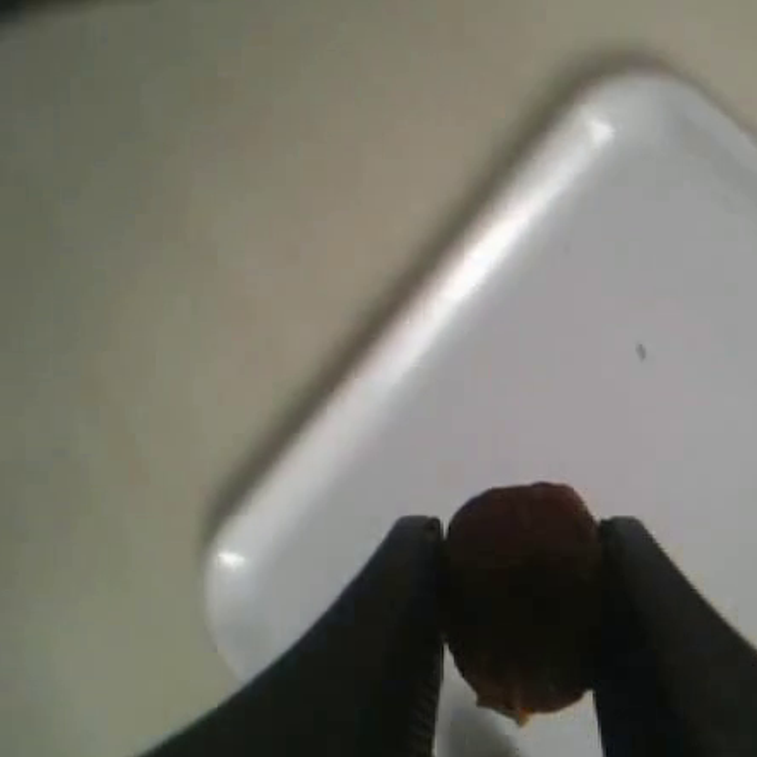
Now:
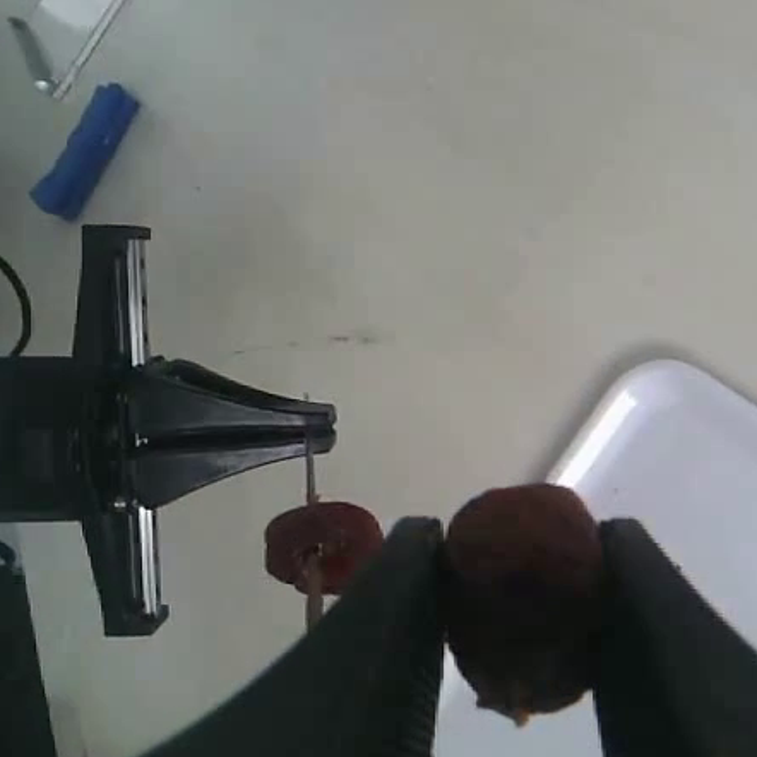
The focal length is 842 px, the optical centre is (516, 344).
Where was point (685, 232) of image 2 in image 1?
out of view
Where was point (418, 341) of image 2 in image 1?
[297, 23]
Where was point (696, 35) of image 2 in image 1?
out of view
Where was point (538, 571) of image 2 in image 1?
moved
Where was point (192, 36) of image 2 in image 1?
out of view
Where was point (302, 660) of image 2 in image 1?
on the gripper
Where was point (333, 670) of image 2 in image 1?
on the gripper
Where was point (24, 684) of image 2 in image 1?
out of view
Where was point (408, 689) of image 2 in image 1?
on the gripper
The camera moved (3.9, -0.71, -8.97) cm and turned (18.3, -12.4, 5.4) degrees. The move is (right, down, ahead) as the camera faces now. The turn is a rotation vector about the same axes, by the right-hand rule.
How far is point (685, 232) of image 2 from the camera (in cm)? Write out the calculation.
Same point in image 1: out of view, so can't triangulate
Depth ≈ 39.2 cm
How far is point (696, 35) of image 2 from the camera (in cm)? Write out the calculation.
Same point in image 1: out of view, so can't triangulate
Depth ≈ 44.0 cm
